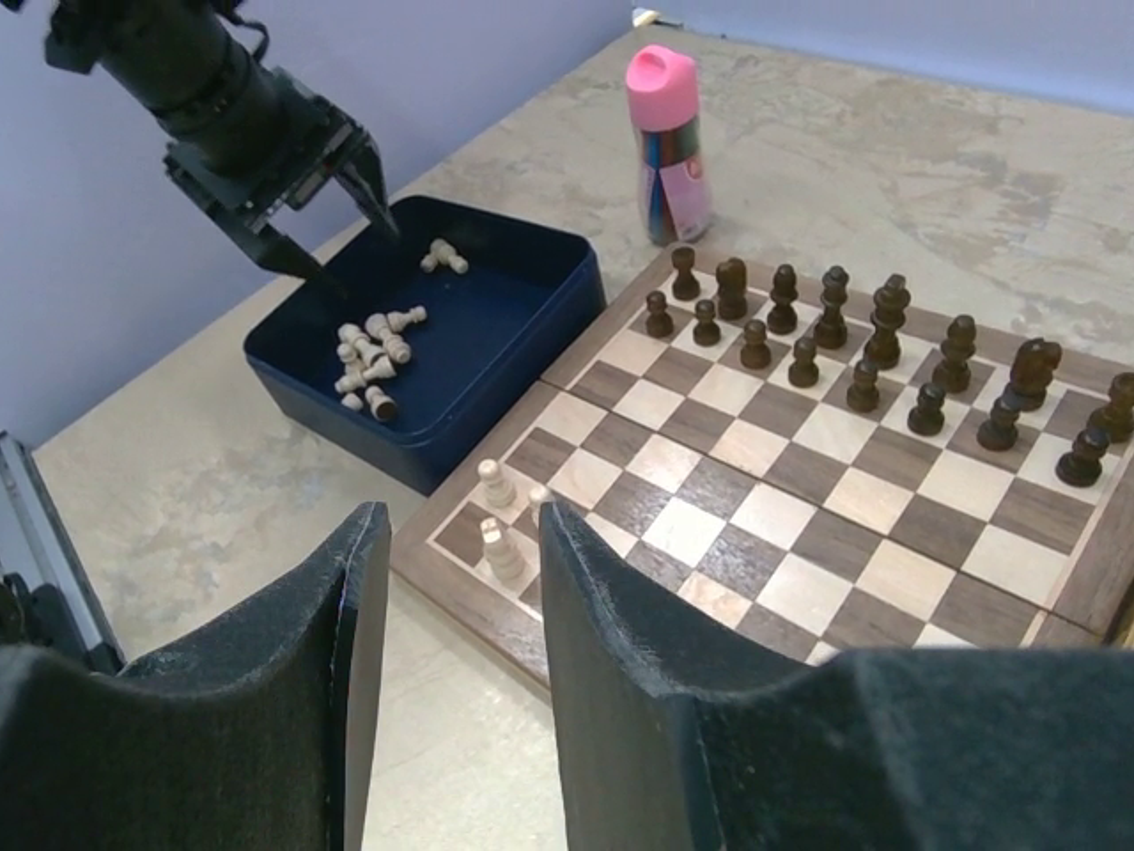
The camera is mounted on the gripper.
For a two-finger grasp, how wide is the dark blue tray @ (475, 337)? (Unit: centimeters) 19.7 cm
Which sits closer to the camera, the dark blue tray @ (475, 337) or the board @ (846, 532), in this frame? The board
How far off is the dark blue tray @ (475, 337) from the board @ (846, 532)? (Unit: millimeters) 279 mm
